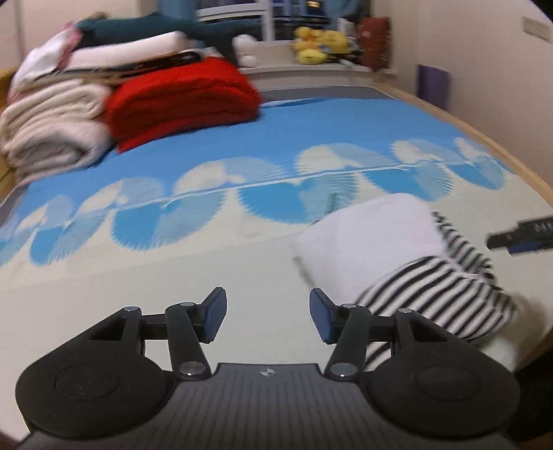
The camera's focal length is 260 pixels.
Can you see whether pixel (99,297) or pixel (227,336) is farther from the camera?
Pixel (99,297)
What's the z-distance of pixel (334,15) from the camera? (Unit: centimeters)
136.5 cm
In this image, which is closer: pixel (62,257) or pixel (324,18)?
Pixel (62,257)
